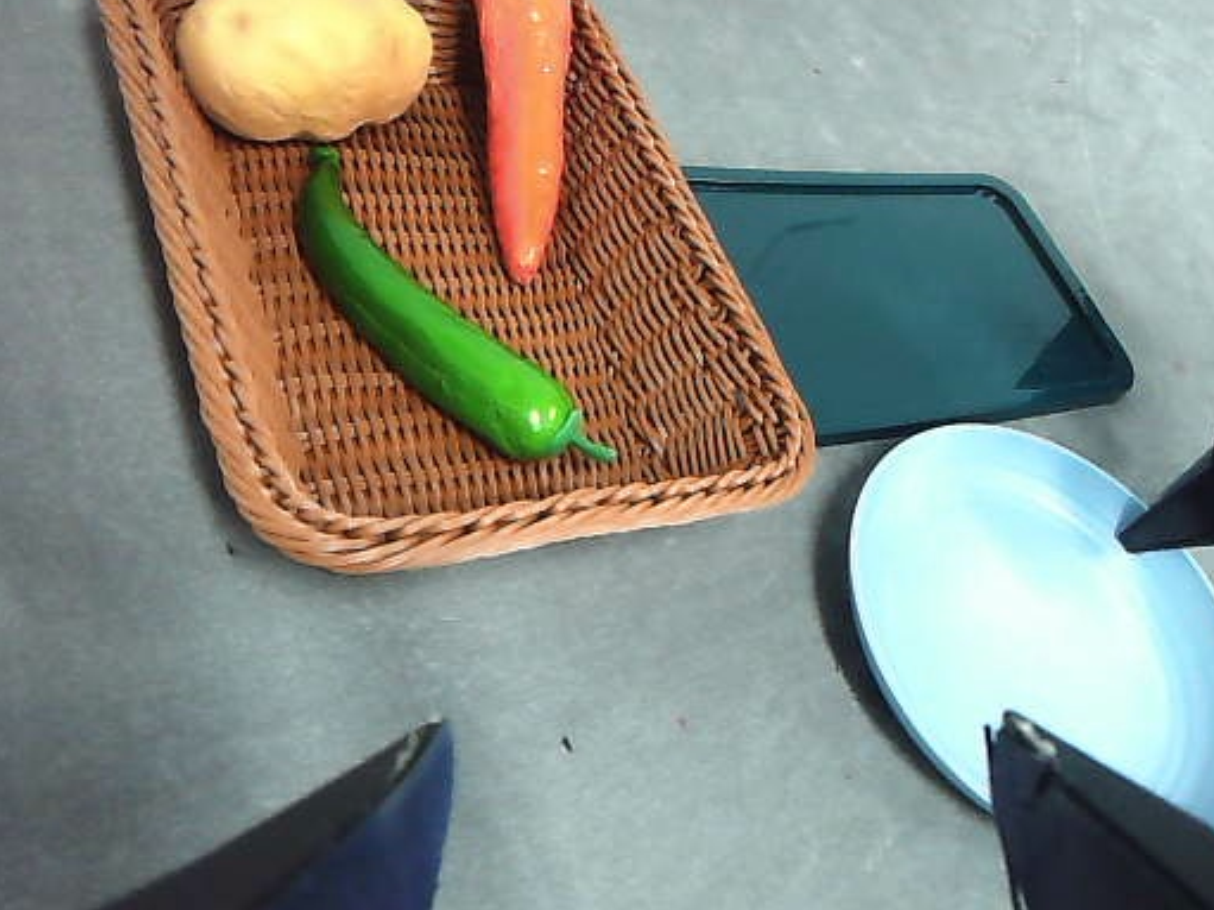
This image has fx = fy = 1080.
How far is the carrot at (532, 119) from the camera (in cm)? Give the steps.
Real size ≈ 3.0 cm
Endpoints: (488, 123), (562, 117)
Size in pixels = sqrt((562 - 488)^2 + (123 - 117)^2) = 74 px
Distance from the camera = focal length * real size / size in pixels = 1080 * 3.0 / 74 = 43.8 cm
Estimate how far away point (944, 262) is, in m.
0.582
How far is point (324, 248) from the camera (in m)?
0.387
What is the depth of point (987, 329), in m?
0.567
